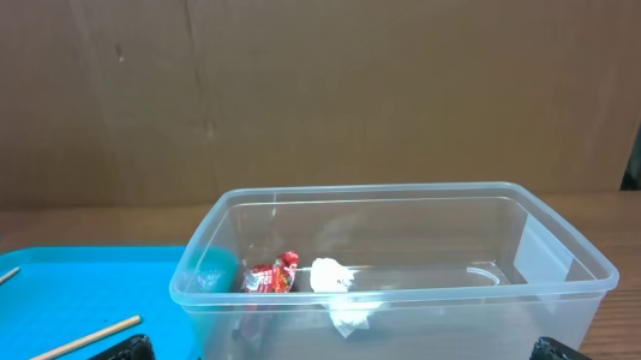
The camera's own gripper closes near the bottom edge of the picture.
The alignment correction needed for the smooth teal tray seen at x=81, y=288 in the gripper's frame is 28.6 centimeters to the left and 17.9 centimeters down.
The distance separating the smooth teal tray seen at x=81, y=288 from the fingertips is 43.7 centimeters.
